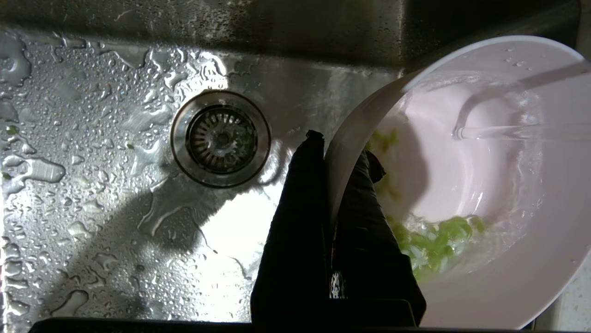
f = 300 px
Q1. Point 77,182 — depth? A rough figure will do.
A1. ~33 centimetres.

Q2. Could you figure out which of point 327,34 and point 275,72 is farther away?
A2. Point 275,72.

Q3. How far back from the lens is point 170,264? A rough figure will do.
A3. ~37 centimetres.

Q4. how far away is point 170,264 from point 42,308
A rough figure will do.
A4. ~14 centimetres.

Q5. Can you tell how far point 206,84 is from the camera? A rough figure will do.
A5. ~35 centimetres.

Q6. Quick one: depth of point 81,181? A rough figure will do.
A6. ~33 centimetres.

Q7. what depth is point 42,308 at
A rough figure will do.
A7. ~34 centimetres.

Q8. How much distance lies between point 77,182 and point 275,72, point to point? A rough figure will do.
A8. ~26 centimetres.

